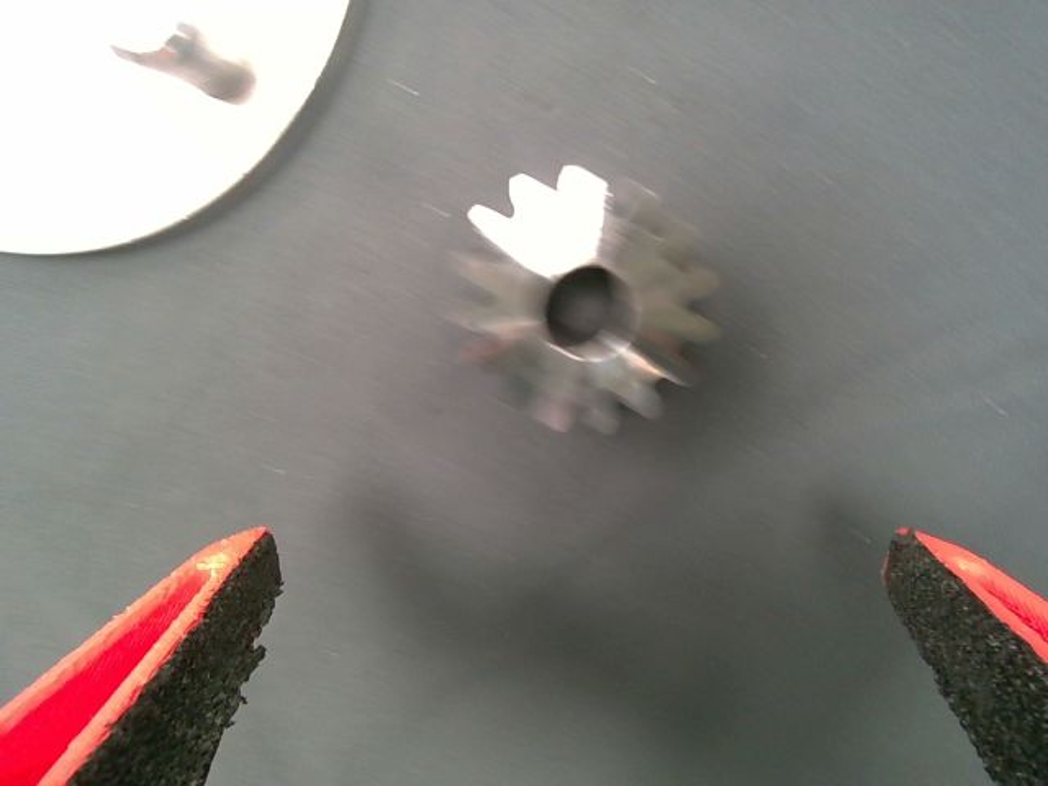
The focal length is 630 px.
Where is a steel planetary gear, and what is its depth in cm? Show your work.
Position in the image: (591, 282)
Opposite edges: (484, 207), (683, 384)
Apparent size = √((683 − 484)² + (384 − 207)²) = 266 px
Real size ≈ 4.9 cm
Distance from the camera = focal length × real size / apparent size = 630 × 4.9 / 266 = 11.6 cm
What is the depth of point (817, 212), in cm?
11.4
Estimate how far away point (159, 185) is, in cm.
11.4
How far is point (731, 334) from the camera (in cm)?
11.8
